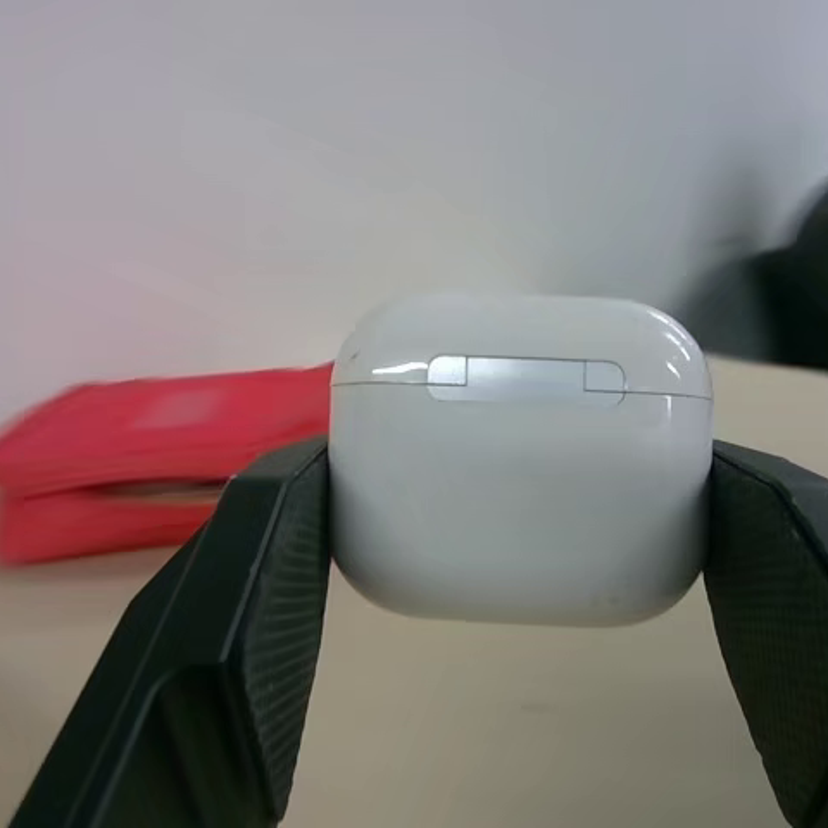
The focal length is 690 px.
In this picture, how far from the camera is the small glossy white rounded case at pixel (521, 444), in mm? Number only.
87
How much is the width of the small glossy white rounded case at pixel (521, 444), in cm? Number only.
5
